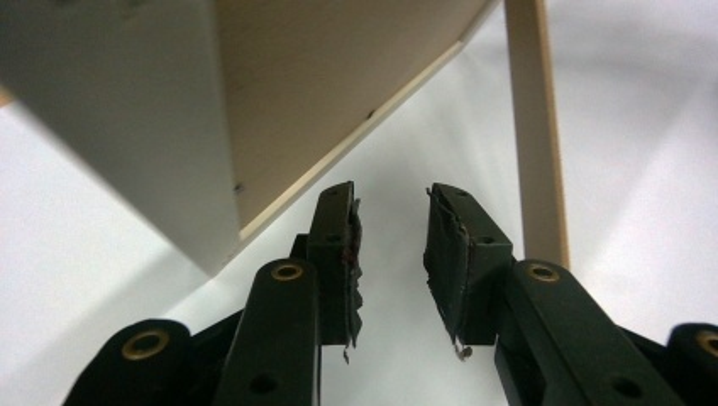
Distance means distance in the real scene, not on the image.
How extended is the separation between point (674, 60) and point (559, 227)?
0.877 ft

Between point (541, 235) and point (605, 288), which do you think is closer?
point (541, 235)

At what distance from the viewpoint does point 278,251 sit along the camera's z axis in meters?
0.206

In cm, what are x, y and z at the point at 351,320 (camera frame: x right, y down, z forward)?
(-0.2, 2.7, 8.3)

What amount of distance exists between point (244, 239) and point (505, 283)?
0.159 m

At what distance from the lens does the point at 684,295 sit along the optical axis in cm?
19.4

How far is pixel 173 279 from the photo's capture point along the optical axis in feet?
0.647

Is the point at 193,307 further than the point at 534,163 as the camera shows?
Yes

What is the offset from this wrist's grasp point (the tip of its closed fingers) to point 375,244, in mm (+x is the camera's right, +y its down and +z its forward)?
(-1, 16, 95)

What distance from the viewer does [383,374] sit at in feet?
0.575

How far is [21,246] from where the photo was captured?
0.674ft

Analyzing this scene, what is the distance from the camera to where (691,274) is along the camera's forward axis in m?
0.199

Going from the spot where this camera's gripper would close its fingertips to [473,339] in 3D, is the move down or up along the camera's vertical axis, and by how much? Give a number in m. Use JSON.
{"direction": "down", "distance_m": 0.023}

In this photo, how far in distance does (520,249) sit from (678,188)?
0.380 feet

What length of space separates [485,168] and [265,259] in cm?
14.6

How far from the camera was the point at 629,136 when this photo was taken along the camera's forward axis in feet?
0.813

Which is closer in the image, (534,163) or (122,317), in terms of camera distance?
(534,163)

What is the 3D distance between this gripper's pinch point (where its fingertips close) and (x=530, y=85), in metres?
0.078

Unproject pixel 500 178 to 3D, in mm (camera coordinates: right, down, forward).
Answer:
(89, -16, 230)

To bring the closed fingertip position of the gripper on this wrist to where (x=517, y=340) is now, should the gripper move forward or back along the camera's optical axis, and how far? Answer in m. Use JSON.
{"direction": "back", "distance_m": 0.044}

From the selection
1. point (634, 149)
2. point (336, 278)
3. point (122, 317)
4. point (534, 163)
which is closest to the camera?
point (336, 278)

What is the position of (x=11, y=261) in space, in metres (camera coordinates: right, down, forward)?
(-0.192, 0.032, 0.201)

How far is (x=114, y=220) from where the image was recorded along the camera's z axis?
0.214m

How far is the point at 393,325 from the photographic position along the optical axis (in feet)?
0.611

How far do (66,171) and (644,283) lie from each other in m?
0.347

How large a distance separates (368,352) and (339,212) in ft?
0.374

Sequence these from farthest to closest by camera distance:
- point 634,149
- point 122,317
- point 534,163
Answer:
point 634,149
point 122,317
point 534,163
